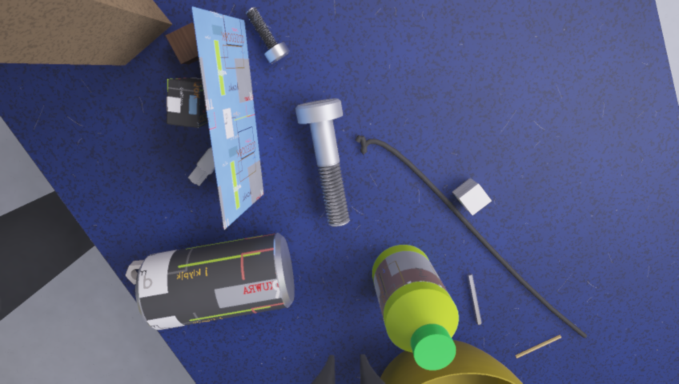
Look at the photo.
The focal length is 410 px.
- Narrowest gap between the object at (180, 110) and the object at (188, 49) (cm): 1.1 cm
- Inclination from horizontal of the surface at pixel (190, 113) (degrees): 0 degrees
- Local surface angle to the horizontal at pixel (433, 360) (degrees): 0 degrees
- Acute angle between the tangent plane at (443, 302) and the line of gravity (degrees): 34 degrees
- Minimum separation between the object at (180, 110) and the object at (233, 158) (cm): 0.9 cm
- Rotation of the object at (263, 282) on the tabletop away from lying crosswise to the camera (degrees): 9 degrees
